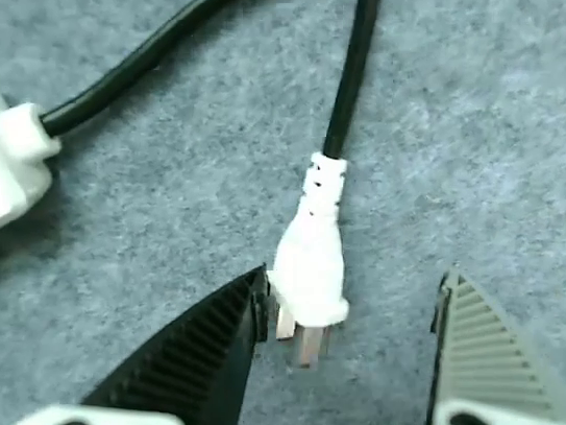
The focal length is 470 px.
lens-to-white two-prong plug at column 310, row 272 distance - 112 mm
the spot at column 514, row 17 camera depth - 103 mm
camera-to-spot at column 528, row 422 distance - 73 mm
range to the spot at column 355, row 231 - 124 mm
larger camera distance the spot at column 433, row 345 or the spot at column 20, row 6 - The spot at column 433, row 345
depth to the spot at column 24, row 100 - 104 mm
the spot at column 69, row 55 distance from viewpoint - 101 mm
